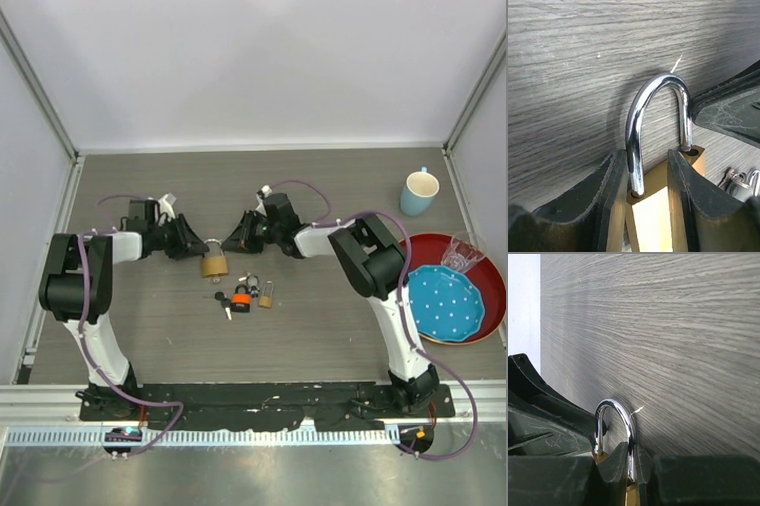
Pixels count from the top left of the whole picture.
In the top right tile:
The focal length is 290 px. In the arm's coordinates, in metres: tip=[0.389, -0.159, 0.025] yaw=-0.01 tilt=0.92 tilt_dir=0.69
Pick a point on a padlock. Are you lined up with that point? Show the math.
Padlock: at (650, 226)
Spot straight below the gripper: (642, 152)
Gap right in the picture ≈ 0.003 m
Gap up in the picture ≈ -0.048 m
Picture right, in the arm's axes = (cos(yaw), sin(yaw)) = (cos(-0.01), sin(-0.01)) = (1.000, -0.010)
Picture up, in the arm's axes = (-sin(yaw), cos(yaw)) = (0.010, 1.000)
Move = gap right · picture right + gap up · picture up = 0.003 · (1.000, -0.010) + (-0.048) · (0.010, 1.000) = (0.003, -0.048) m
Goal = tip + move = (0.389, -0.159) + (0.003, -0.048) = (0.392, -0.207) m
Length of the move = √(0.003² + (-0.048)²) = 0.048 m
Lined up (within 0.02 m)? 0.048 ≥ 0.02, so no
